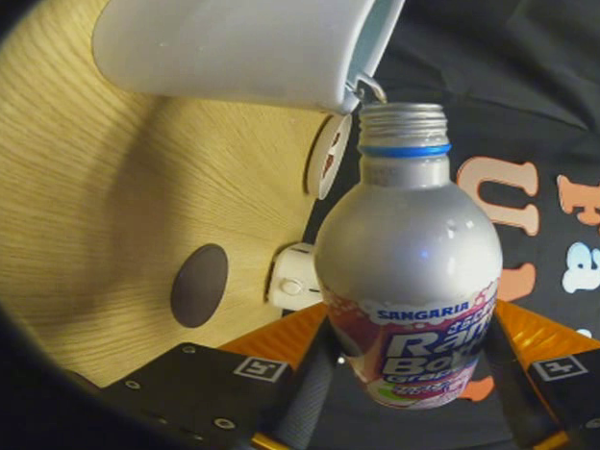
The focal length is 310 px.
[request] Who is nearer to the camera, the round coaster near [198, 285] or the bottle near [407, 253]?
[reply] the bottle
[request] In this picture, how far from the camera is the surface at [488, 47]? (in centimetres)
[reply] about 55.4cm
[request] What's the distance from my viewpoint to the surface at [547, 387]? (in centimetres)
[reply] about 5.3cm
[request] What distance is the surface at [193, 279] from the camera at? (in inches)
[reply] about 10.6in
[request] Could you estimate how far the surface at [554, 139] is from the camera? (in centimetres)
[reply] about 67.6cm
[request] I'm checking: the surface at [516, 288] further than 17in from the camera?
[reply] yes
